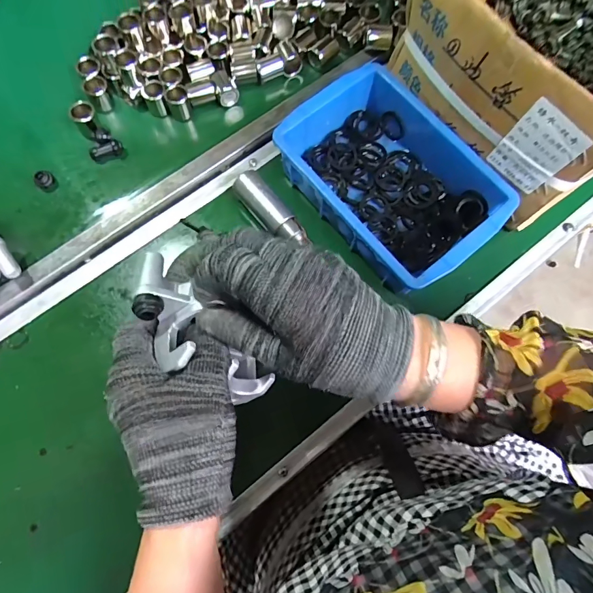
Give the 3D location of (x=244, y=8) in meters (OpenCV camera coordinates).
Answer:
(-0.060, -0.331, 0.453)

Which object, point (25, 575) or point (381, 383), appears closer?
point (381, 383)

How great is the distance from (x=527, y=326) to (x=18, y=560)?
0.43m

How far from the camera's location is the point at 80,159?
1.372 feet

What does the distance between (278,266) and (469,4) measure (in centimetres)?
26.4

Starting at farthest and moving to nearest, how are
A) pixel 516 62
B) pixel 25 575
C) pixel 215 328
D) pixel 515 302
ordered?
pixel 515 302 → pixel 25 575 → pixel 516 62 → pixel 215 328

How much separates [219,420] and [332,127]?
0.34 m

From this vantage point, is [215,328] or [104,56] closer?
[215,328]

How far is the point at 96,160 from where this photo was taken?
41.6 cm

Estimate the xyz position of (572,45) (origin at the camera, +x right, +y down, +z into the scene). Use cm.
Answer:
(29.4, -26.8, 42.0)

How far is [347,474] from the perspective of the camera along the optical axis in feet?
1.24

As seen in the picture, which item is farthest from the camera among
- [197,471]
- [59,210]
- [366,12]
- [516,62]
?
[366,12]

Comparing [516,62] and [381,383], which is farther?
[516,62]

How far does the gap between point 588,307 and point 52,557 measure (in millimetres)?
1371

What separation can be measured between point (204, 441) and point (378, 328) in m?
0.11

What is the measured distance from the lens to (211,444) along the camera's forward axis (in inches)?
8.32

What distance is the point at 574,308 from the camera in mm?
1169

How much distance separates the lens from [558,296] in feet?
3.84

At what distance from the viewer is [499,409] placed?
233mm

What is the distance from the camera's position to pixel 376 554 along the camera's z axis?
0.723 feet

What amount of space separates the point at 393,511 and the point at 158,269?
22.1cm

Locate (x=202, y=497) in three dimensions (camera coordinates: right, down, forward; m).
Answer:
(-0.048, 0.103, 0.203)

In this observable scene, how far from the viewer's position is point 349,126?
0.43 meters
